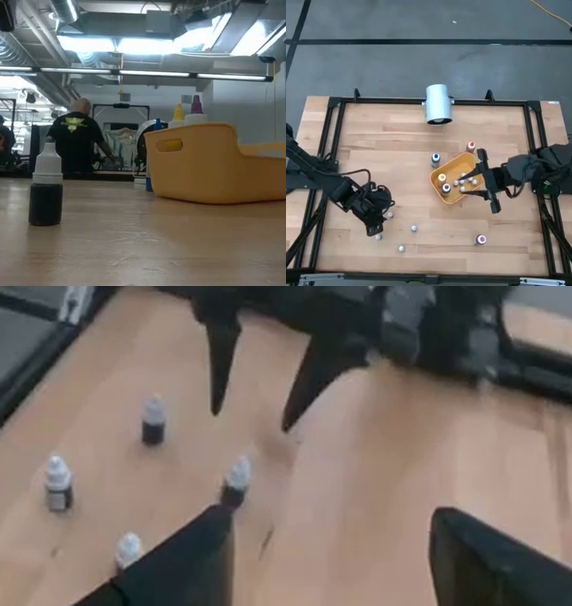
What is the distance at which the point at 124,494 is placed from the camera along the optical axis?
467 mm

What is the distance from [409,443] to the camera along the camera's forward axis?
0.57m

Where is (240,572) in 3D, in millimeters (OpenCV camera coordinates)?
(-33, 91, 439)

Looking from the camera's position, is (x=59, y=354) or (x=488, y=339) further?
(x=488, y=339)

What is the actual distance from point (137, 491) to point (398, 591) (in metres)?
0.21

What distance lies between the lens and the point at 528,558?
0.287 feet

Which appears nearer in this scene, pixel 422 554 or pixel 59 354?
pixel 422 554

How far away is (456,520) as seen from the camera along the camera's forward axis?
10.2 centimetres

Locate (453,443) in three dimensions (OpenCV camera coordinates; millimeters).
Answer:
(158, -2, 587)

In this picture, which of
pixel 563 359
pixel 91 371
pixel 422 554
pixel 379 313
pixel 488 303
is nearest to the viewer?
pixel 379 313

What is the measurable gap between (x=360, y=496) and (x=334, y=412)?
0.338 feet

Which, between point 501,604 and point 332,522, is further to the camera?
point 332,522

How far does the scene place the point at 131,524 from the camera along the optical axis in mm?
451

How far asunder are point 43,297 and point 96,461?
69.02 inches

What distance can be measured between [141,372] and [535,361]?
0.43 meters

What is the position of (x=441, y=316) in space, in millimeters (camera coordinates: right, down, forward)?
(159, -133, 631)

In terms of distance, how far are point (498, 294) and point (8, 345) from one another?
1.61 metres

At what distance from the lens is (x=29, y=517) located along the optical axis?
0.44 metres

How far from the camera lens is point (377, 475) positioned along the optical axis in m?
0.54

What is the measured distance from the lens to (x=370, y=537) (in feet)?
1.60

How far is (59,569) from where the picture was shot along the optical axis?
0.41m

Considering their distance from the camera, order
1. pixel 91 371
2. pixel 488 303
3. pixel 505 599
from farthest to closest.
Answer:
pixel 488 303
pixel 91 371
pixel 505 599

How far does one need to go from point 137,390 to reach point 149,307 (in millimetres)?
133
